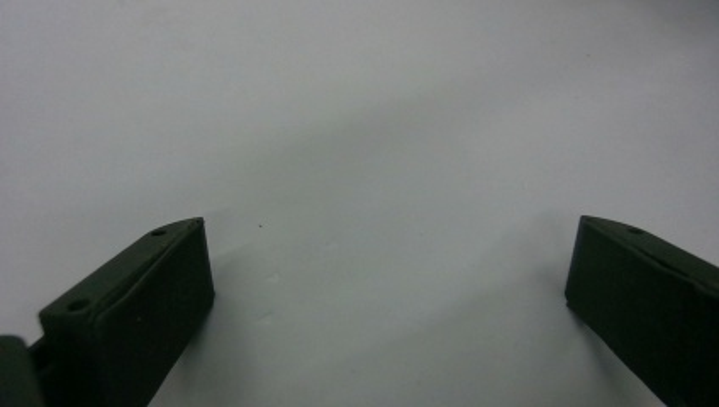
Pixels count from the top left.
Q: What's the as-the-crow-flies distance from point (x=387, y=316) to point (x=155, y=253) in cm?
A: 5.8 centimetres
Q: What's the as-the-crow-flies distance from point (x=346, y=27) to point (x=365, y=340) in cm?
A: 11.9 centimetres
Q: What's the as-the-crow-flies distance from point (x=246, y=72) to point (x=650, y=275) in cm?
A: 13.4 centimetres
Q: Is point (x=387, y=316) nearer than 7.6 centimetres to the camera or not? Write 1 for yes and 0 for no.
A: 0
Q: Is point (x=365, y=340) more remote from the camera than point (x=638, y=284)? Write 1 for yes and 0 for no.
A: 1
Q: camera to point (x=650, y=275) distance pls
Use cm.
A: 6.4 centimetres
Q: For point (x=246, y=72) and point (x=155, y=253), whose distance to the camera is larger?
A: point (x=246, y=72)
